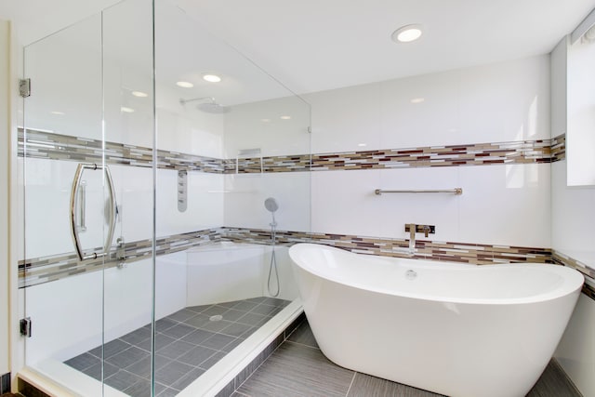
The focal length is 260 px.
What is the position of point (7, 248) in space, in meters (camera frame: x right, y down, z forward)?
(-1.76, 0.31, 1.59)

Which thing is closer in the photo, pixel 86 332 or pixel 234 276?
pixel 86 332

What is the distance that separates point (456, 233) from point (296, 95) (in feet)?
6.62

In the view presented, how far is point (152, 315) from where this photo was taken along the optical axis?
149 centimetres

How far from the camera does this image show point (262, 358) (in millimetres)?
1873

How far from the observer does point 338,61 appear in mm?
2111

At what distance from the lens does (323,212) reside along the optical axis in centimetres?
275

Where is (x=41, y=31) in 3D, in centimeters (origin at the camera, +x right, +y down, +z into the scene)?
(-163, -107, 166)

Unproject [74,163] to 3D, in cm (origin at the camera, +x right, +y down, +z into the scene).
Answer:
(-154, -24, 180)

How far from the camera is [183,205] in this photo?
2084 millimetres

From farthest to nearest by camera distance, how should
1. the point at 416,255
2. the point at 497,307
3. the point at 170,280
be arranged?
1. the point at 416,255
2. the point at 170,280
3. the point at 497,307

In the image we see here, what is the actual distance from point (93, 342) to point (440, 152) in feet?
9.97

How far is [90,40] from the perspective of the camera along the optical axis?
1.63 metres

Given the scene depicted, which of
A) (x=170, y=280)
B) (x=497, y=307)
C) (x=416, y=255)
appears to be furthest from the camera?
(x=416, y=255)

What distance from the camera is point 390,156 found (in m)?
2.45

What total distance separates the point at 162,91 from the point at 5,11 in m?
0.85

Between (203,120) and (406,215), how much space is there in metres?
2.00

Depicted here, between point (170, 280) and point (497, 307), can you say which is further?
point (170, 280)

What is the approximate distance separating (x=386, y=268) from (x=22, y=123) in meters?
2.83

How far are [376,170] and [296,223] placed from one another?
97cm

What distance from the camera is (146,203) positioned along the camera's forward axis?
166cm

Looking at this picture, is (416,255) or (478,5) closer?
(478,5)

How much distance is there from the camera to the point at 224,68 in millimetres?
2041
